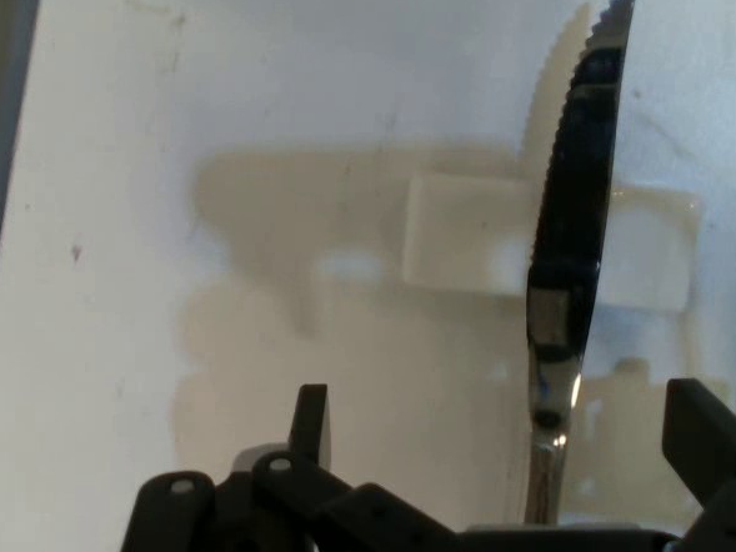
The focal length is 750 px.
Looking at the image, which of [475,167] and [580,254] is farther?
[475,167]

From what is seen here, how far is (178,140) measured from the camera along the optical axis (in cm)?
23.0

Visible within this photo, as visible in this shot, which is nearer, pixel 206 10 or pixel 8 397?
pixel 206 10

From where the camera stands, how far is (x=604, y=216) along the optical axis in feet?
0.63

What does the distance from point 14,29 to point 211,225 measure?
0.286ft

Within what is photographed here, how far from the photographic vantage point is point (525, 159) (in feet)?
0.70

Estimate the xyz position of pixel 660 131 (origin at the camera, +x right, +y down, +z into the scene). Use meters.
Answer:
(0.079, -0.039, 0.206)

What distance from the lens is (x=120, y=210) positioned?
9.30 inches

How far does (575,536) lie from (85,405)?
18.9 cm

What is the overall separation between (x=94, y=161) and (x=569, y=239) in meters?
0.14

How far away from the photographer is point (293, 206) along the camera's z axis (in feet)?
0.74

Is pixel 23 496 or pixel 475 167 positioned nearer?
pixel 475 167

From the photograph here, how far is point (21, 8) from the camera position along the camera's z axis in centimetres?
23.4

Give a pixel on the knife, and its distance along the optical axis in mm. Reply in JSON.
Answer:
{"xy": [566, 260], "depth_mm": 195}

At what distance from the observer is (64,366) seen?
0.25 metres

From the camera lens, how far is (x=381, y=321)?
22.8 centimetres

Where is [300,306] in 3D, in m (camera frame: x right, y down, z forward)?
(-0.021, 0.009, 0.231)

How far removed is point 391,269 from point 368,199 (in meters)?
0.02
